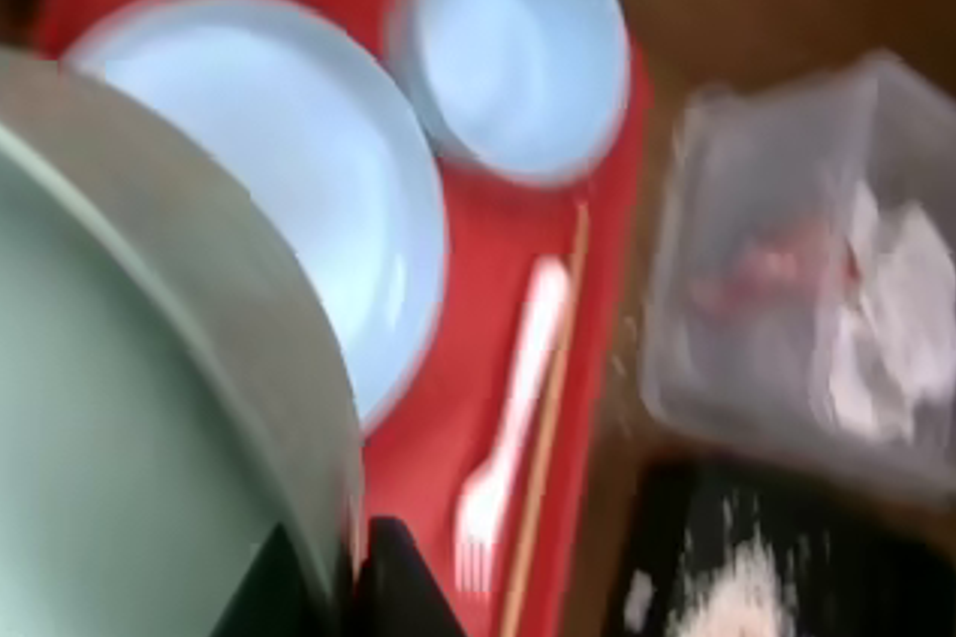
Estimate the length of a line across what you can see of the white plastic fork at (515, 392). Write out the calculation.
True size ≈ 15.9 cm
Opposite edges: (462, 589), (552, 256)
Size in pixels = √((552 - 462)² + (589 - 256)²) = 345 px
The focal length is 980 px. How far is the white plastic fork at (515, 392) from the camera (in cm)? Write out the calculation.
Distance = focal length · true size / size in pixels = 980 · 15.9 / 345 = 45.2 cm
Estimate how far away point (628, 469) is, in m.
0.507
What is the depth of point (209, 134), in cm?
38.8
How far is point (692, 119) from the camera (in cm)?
54.4
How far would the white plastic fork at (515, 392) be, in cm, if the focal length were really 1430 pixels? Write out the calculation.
Distance = focal length · true size / size in pixels = 1430 · 15.9 / 345 = 65.9 cm
